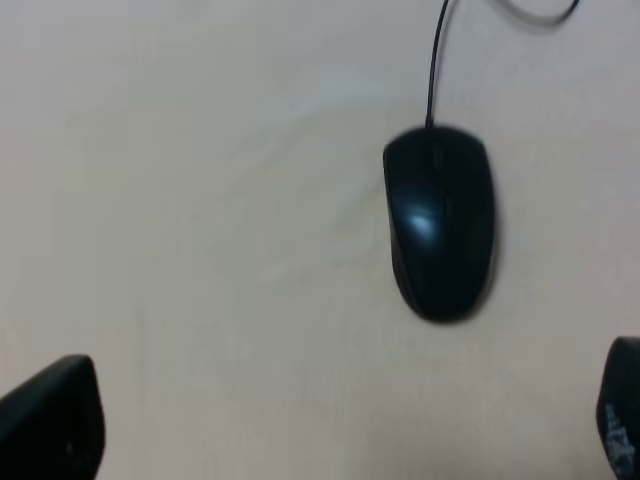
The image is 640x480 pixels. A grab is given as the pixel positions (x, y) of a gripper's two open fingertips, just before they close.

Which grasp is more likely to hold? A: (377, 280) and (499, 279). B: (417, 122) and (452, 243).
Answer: A

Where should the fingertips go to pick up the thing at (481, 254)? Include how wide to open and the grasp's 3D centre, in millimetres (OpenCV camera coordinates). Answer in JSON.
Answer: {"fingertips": [[367, 225], [508, 218]], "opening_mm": 80, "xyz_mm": [64, -12, 347]}

